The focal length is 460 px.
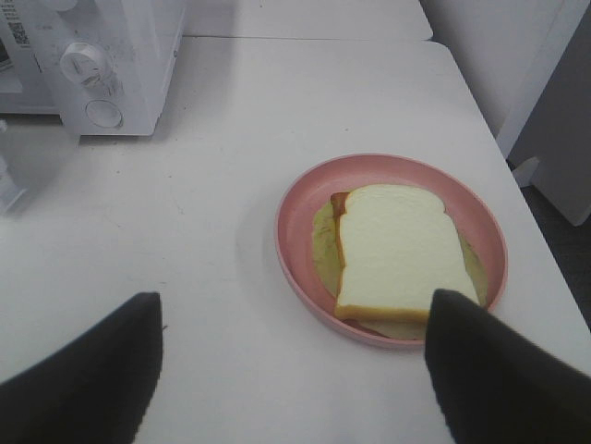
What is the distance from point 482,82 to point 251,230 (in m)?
0.405

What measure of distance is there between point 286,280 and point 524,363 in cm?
33.7

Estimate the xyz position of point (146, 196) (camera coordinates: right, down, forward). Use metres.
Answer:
(-0.153, -0.008, 0.476)

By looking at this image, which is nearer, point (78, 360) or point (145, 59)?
point (78, 360)

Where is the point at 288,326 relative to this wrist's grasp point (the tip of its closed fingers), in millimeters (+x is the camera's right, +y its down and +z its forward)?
(-6, 70, 264)

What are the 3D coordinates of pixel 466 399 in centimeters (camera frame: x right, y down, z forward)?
(3.7, 4.2, 10.0)

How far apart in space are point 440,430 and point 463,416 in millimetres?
267

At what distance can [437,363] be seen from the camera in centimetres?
11.5

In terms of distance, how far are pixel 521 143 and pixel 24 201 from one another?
4.337ft

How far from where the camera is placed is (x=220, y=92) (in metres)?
0.602

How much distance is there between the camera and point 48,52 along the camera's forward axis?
0.433 meters

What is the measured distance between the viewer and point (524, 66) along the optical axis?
1.783 feet

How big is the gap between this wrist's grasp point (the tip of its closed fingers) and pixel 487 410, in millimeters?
48

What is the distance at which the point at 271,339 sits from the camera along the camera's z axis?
37.6cm

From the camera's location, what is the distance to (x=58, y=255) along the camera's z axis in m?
0.424

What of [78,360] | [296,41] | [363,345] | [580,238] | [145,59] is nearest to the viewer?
[78,360]

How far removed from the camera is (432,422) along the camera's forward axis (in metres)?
0.337

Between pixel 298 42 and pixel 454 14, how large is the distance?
249 millimetres

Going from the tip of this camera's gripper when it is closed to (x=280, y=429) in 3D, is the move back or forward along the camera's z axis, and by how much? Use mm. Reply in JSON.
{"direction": "forward", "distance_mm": 210}

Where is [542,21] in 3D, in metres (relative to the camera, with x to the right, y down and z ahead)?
(0.270, -0.199, 0.509)

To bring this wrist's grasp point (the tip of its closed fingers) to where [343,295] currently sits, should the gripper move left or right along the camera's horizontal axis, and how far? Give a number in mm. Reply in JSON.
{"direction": "right", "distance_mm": 36}

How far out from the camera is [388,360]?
0.367m

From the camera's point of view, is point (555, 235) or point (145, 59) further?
point (555, 235)

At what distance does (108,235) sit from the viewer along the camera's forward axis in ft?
1.449

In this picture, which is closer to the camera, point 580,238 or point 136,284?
point 136,284

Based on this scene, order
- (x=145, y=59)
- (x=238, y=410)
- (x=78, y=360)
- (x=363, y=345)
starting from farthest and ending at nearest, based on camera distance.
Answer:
(x=145, y=59) > (x=363, y=345) > (x=238, y=410) > (x=78, y=360)

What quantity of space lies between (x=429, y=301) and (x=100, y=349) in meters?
0.301
